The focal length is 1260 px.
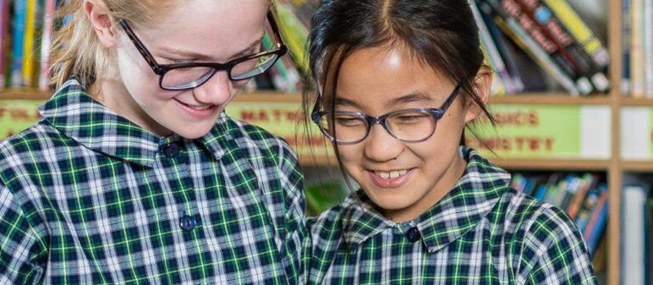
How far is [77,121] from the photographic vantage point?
4.05ft

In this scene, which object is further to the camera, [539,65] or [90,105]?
[539,65]

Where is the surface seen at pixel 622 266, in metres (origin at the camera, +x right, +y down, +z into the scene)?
(0.59, 0.25, 2.46)

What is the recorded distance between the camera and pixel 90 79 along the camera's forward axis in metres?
1.29

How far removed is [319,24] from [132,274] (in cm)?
34

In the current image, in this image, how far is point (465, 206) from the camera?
1334 mm

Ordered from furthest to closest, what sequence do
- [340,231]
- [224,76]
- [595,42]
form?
[595,42] > [340,231] > [224,76]

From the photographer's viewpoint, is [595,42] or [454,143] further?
[595,42]

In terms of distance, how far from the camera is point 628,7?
238 cm

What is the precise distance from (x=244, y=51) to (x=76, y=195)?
8.4 inches

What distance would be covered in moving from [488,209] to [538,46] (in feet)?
3.82

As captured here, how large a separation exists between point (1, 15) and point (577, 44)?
123 centimetres

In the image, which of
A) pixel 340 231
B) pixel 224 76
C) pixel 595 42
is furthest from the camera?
pixel 595 42

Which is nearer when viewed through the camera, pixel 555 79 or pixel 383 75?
pixel 383 75

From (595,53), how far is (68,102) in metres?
1.41

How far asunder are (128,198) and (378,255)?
0.91 ft

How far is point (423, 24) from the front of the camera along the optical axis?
1.30 meters

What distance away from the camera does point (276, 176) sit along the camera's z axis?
4.45ft

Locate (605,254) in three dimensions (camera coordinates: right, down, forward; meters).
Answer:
(0.56, 0.23, 2.52)

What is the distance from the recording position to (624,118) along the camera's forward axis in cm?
241

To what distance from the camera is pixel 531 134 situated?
2.46 m

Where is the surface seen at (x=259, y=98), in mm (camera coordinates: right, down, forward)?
(-136, -90, 2603)

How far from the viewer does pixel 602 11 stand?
2678 mm
